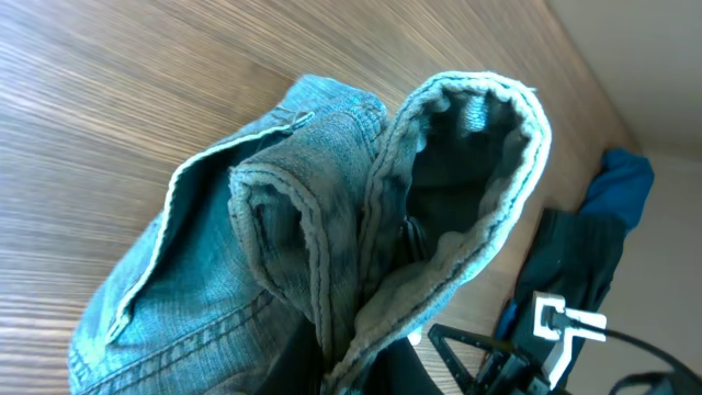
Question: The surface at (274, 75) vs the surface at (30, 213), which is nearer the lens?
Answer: surface at (30, 213)

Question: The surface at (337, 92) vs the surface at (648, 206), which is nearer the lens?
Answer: surface at (337, 92)

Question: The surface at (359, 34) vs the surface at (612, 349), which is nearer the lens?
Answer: surface at (359, 34)

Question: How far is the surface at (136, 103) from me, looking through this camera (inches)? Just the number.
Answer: 9.9

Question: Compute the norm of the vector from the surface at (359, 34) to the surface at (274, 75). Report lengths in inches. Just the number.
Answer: 3.8

